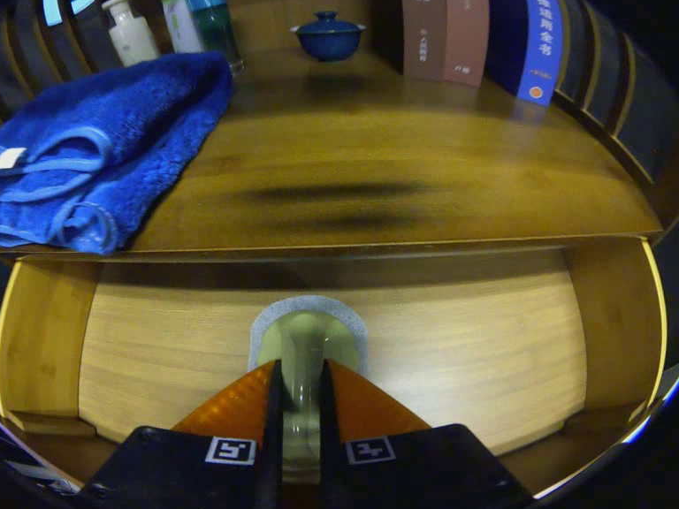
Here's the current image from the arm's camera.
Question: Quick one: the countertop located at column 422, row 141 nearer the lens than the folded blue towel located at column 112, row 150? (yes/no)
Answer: no

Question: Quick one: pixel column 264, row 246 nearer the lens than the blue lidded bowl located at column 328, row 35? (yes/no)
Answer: yes

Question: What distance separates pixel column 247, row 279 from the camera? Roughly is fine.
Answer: 0.23 meters

